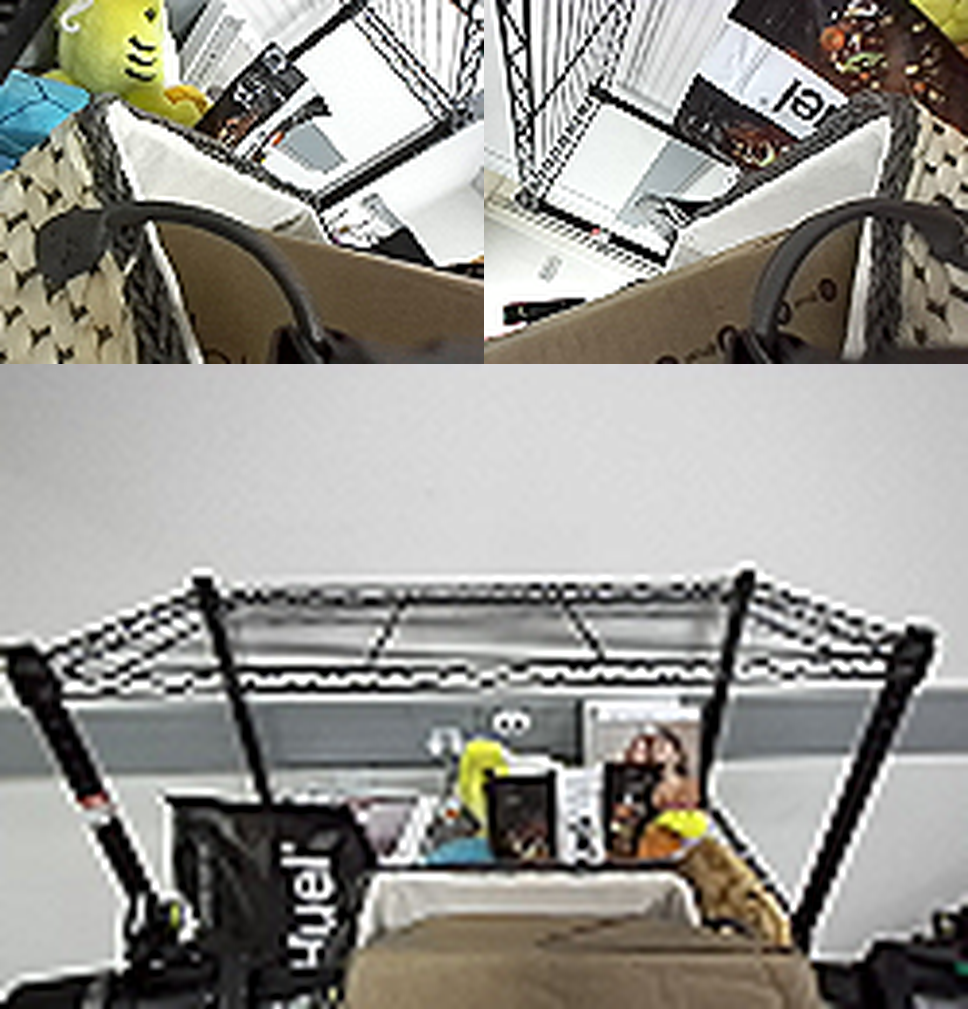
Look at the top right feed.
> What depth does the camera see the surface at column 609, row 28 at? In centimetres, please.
Around 68.7 centimetres.
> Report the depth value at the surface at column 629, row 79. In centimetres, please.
Around 80.1 centimetres.
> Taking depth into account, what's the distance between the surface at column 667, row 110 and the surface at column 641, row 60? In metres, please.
Around 0.150 metres.
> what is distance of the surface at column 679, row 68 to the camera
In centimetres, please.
Around 73.1 centimetres.
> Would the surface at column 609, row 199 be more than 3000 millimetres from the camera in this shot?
No.
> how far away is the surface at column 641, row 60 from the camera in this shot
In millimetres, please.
Around 742 millimetres.
